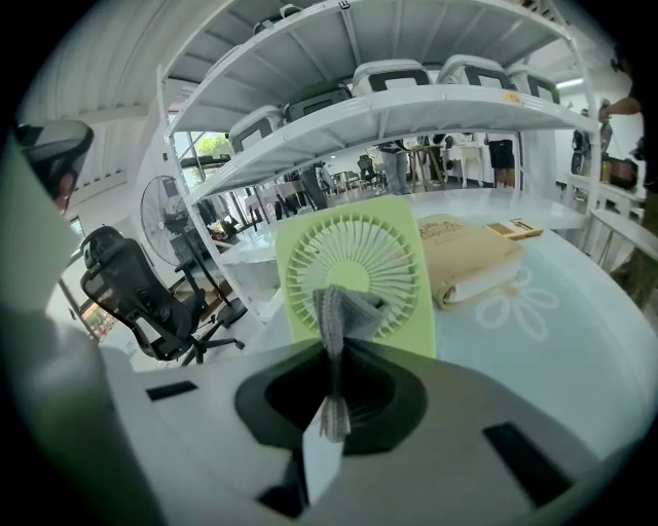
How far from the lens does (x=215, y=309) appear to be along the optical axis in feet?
5.02

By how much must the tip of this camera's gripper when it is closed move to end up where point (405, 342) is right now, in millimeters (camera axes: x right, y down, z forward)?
(69, 19, 11)

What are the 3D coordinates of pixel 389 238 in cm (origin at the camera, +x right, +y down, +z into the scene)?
(4.5, -1.7, 12.2)

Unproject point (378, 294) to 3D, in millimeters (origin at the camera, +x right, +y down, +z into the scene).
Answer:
(37, 28, 123)

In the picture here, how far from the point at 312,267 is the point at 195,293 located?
47.82 inches

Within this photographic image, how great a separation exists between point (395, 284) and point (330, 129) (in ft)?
2.10

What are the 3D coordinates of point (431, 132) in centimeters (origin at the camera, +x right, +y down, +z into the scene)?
(56.9, -75.5, 66.4)

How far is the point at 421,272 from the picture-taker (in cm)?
11.7

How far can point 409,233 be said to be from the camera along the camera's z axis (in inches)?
4.68

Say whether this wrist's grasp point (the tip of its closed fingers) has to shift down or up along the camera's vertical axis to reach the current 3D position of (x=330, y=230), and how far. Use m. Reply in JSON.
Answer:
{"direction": "up", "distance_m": 0.079}

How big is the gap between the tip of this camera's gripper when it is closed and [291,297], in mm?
52

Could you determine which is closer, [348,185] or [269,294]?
[269,294]

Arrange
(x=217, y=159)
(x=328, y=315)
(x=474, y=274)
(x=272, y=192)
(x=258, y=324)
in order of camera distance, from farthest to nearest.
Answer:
1. (x=217, y=159)
2. (x=272, y=192)
3. (x=258, y=324)
4. (x=474, y=274)
5. (x=328, y=315)

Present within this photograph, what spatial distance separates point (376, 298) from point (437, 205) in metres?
0.66

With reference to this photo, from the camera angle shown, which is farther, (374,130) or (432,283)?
(374,130)

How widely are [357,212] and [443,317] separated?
0.16 metres

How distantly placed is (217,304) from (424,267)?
2135 mm

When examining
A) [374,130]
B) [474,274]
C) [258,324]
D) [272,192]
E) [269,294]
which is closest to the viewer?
[474,274]

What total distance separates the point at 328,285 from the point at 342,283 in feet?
0.04

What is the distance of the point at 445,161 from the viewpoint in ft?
9.73

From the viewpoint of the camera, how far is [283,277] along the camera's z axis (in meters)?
0.14

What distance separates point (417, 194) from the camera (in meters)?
0.86

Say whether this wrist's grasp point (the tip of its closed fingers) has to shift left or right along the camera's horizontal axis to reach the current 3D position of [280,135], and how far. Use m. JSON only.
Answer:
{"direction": "left", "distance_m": 0.160}

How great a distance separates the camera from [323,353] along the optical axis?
8.7cm

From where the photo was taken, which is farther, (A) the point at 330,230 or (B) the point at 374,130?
(B) the point at 374,130

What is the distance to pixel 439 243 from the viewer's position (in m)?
0.22

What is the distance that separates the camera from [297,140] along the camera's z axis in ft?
1.32
